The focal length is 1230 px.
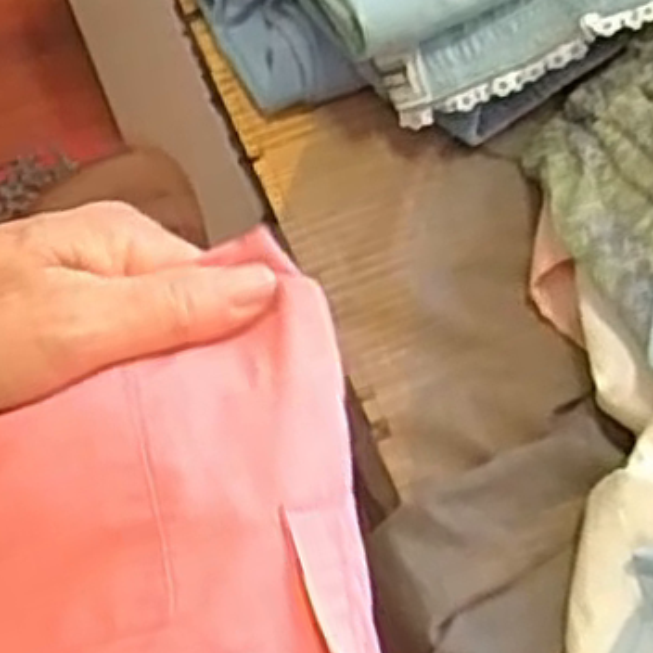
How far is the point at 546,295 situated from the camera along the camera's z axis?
2.175ft

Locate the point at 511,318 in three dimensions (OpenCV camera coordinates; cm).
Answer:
(9.5, -0.5, 65.5)

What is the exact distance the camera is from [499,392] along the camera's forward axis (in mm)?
636

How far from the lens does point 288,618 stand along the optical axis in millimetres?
288

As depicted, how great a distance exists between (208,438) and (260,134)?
16.11 inches

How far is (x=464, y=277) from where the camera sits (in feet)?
2.18

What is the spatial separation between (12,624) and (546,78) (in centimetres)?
46.0

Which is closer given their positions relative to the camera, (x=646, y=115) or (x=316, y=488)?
(x=316, y=488)

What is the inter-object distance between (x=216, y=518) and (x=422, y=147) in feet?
1.40

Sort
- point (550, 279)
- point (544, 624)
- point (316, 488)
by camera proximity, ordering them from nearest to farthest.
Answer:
point (316, 488)
point (544, 624)
point (550, 279)

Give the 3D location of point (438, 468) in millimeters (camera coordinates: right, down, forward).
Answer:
(55, 71, 629)

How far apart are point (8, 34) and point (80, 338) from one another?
0.93m

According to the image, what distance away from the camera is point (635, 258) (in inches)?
24.23

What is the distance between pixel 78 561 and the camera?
0.30 metres

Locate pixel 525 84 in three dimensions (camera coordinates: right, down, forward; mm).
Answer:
(104, -128, 658)

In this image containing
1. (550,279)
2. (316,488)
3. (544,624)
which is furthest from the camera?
(550,279)

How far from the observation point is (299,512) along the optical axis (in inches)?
11.67

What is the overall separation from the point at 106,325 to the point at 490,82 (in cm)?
39.4

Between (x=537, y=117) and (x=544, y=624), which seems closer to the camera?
(x=544, y=624)

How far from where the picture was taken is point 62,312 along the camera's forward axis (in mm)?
307

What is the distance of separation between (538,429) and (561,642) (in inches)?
4.08

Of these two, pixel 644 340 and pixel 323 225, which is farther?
pixel 323 225

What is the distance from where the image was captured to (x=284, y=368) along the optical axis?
0.32m
